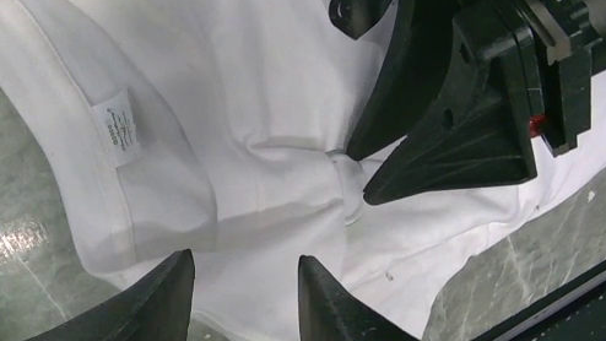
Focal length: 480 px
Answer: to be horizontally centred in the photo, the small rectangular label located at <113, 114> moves right.
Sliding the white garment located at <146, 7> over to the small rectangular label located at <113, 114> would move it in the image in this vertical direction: down.
